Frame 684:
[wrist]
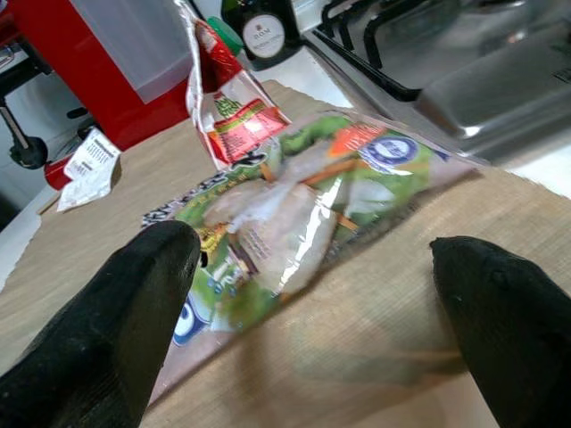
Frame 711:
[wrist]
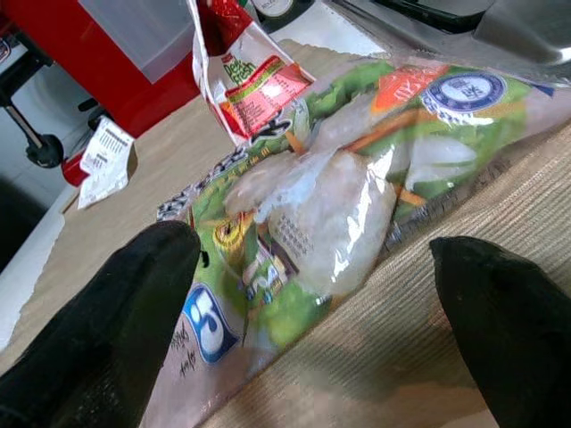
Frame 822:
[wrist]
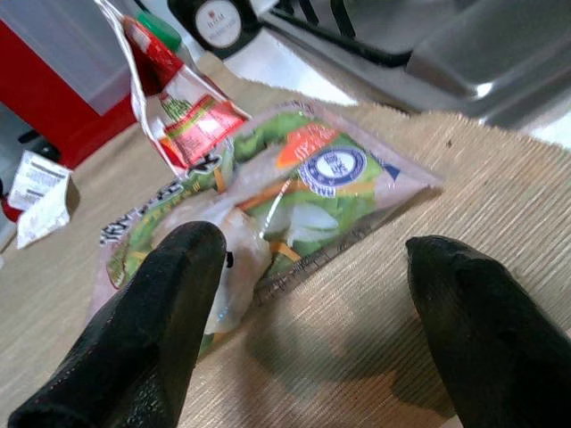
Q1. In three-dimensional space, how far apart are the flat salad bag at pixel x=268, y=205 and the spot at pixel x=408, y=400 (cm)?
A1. 7.4 centimeters

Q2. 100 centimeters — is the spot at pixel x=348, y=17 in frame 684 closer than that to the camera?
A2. yep

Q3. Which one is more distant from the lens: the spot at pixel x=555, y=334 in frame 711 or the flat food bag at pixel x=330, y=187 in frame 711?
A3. the flat food bag at pixel x=330, y=187 in frame 711

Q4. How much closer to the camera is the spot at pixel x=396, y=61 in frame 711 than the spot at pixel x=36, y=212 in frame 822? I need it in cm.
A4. 23.1 centimeters

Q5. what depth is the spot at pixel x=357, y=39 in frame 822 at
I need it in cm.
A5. 25.2 centimeters

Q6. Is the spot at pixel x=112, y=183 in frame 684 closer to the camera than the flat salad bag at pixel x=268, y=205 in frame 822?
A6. nope

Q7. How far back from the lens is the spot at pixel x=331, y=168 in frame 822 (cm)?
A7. 12.8 centimeters

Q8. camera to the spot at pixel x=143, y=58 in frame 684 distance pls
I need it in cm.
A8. 38.9 centimeters

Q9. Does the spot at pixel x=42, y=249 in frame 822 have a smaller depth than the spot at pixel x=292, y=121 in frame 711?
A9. nope

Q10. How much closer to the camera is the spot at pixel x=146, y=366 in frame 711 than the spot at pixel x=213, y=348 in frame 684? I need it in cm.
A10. 5.7 centimeters

